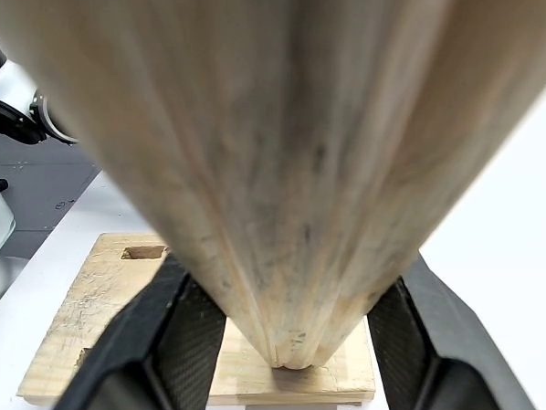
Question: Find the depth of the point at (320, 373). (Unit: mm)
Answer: 148

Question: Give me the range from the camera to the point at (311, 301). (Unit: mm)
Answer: 64

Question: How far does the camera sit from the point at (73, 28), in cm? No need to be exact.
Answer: 3

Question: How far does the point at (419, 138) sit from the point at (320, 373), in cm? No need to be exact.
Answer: 15

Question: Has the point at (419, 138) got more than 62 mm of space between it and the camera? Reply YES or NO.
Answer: NO

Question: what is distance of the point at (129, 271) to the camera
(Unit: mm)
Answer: 217

